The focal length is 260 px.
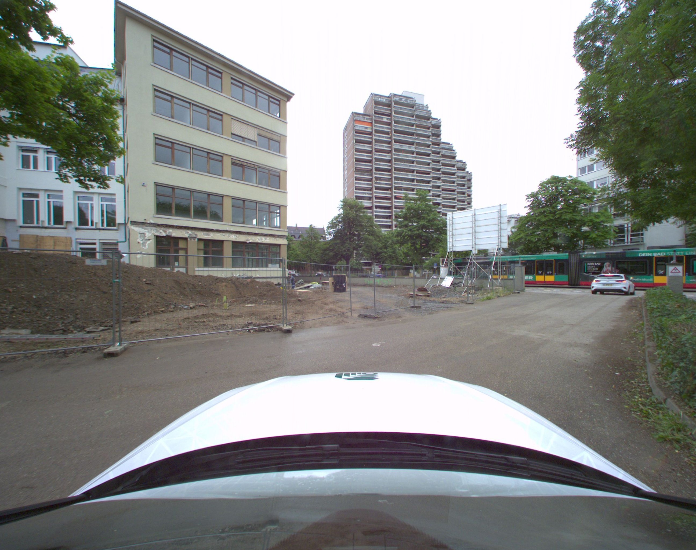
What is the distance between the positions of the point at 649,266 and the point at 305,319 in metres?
28.2

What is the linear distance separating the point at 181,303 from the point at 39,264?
4.40 m

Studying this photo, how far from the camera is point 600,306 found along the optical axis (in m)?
11.1

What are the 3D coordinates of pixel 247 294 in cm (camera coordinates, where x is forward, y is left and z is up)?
(1481, 599, -120)

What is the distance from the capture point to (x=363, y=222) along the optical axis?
128 feet

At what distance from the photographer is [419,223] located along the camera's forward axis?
28905mm

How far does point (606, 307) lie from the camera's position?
432 inches

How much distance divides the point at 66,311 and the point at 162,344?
4934mm

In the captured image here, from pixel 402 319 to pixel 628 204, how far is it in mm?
7109

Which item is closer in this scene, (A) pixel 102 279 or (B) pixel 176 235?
(A) pixel 102 279

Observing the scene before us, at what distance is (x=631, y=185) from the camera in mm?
7165

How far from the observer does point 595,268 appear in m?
24.0

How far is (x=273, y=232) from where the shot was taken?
90.5 ft

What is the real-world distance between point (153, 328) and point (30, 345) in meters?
2.16

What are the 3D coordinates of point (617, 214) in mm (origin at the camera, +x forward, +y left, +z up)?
(7539, -7674, 1672)

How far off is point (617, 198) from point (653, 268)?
21.2 meters

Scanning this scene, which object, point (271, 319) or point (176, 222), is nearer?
point (271, 319)

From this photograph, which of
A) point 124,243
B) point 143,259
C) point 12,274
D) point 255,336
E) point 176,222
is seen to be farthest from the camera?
point 124,243

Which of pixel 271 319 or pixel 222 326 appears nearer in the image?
pixel 222 326

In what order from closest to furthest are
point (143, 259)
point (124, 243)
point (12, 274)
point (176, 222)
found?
point (12, 274) → point (143, 259) → point (176, 222) → point (124, 243)

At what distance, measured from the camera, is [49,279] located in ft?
28.1

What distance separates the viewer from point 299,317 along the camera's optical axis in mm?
9646

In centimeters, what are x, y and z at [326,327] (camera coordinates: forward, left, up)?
(768, 78, -157)
